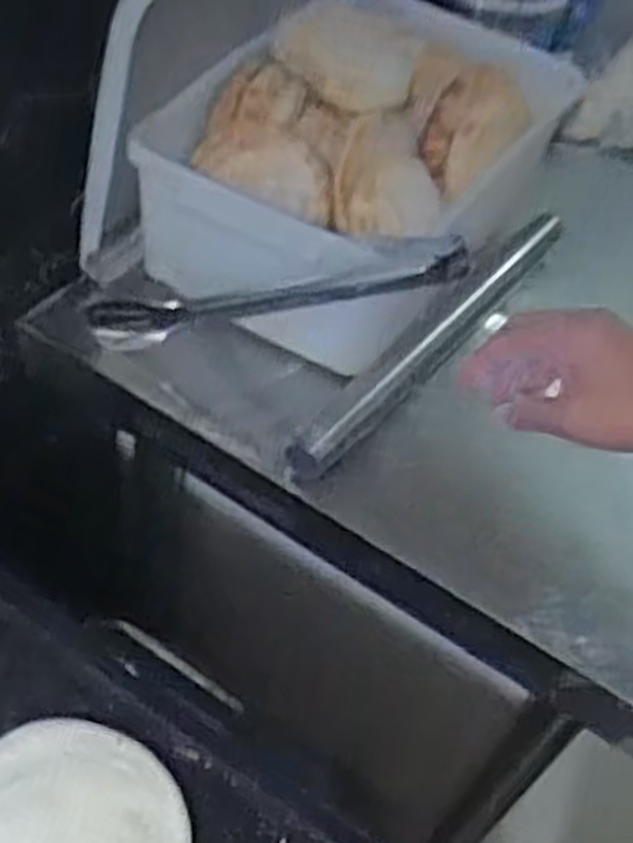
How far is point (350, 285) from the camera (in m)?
0.693
